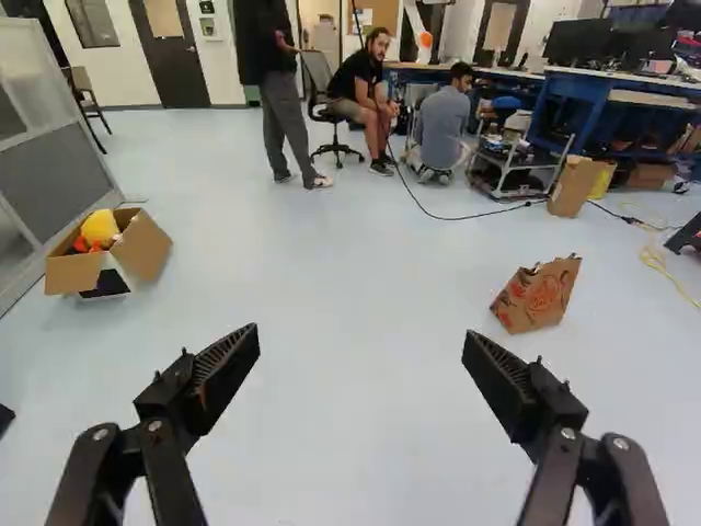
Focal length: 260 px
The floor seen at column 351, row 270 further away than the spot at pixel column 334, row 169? no
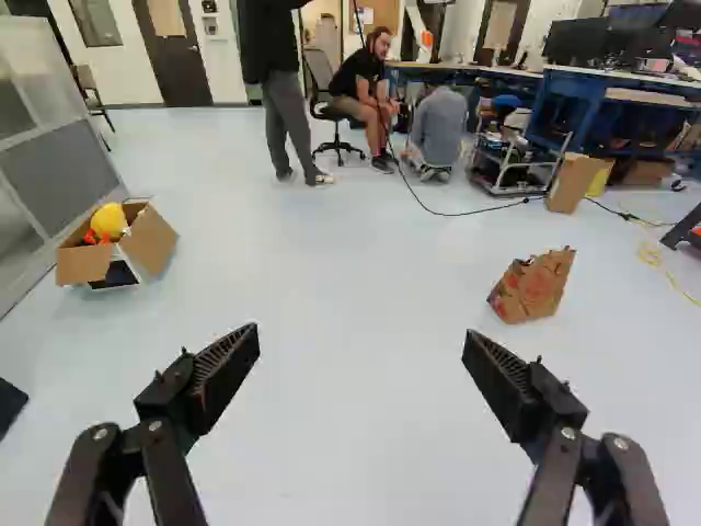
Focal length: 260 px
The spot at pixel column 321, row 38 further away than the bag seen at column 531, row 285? yes
